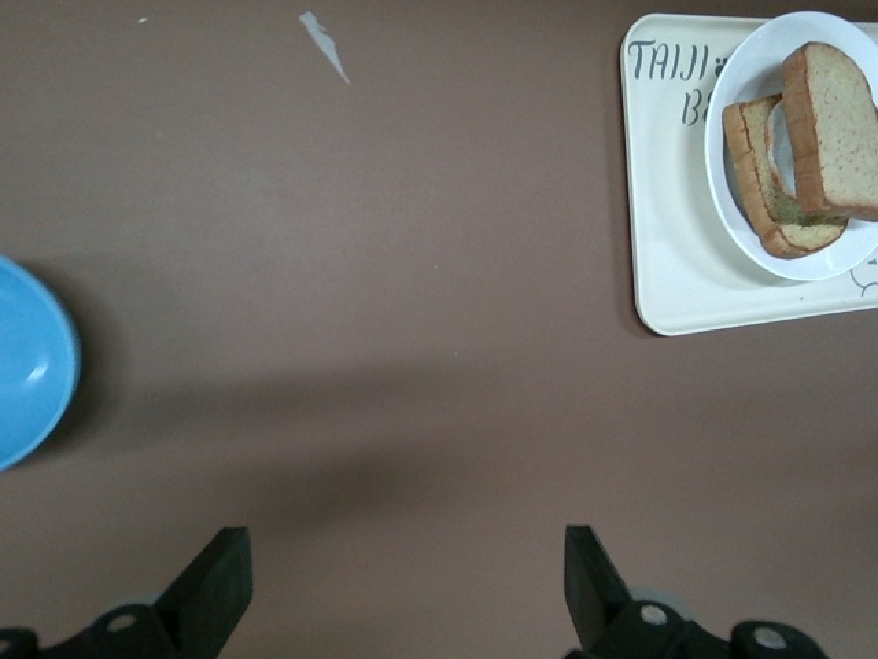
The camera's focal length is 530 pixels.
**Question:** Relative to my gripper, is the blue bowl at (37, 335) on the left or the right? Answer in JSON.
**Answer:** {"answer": "left"}

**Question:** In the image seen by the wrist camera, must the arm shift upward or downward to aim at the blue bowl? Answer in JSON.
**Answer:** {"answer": "up"}

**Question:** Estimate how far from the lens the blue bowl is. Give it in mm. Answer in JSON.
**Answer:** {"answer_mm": 324}

